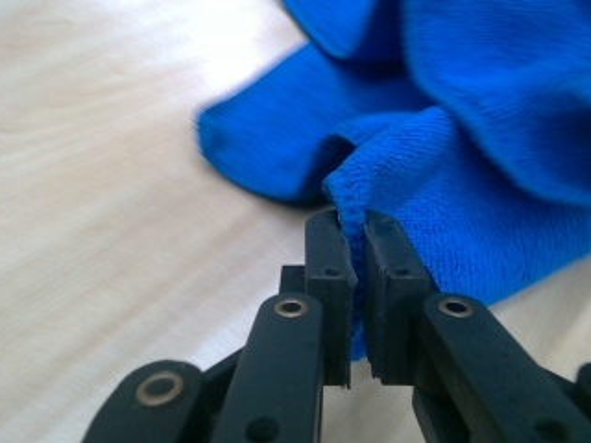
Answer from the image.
Query: Need the camera-distance difference: the blue microfibre cloth located at (508, 157) minus point (390, 355). Give it in centimeters. Leave out the unit.
Result: 4.5
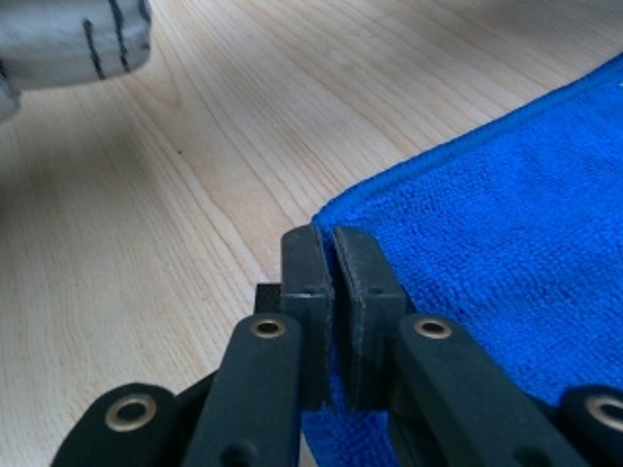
Query: Need the camera-distance difference: point (240, 109) minus the cloth located at (559, 195). Give it in centimeters. Leave out the unit.
Result: 3.1
